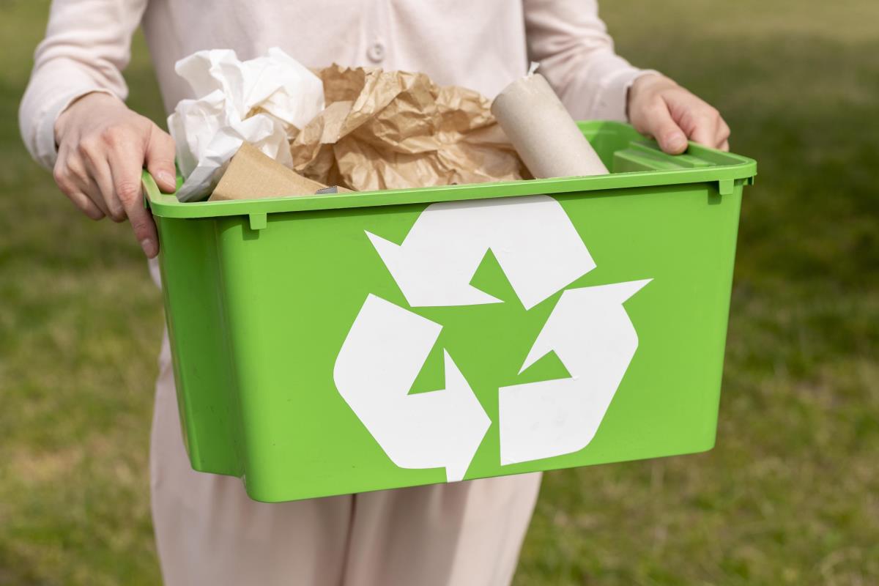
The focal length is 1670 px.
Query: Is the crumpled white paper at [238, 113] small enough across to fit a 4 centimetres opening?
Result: no
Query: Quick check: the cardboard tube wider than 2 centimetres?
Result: yes
